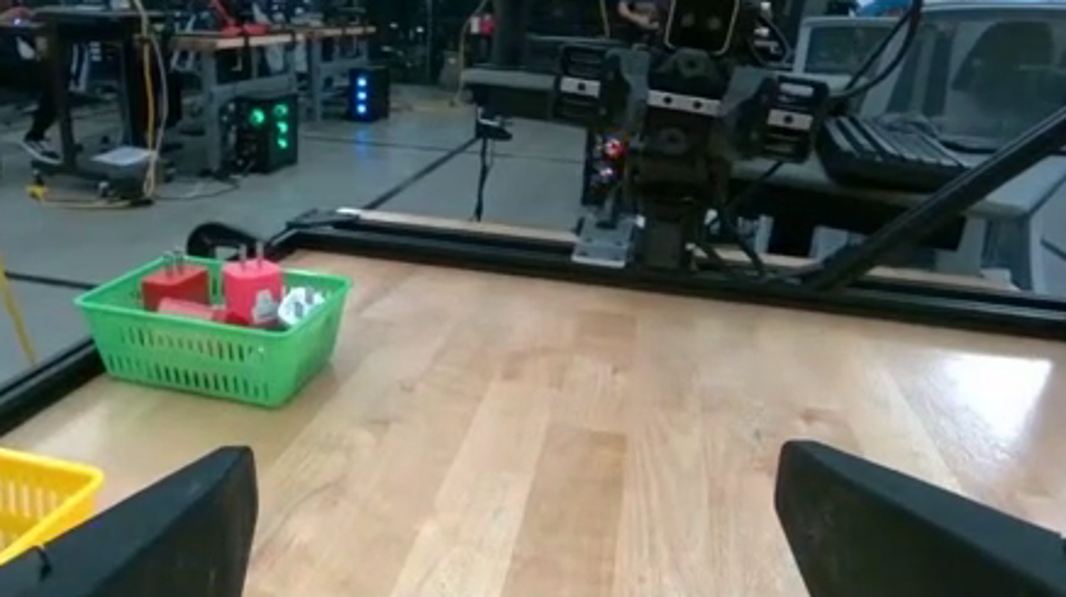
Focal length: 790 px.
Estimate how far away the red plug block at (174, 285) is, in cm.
53.5
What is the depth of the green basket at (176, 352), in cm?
51.2
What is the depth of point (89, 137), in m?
4.654
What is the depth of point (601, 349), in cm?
60.9
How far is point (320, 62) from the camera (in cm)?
520.2
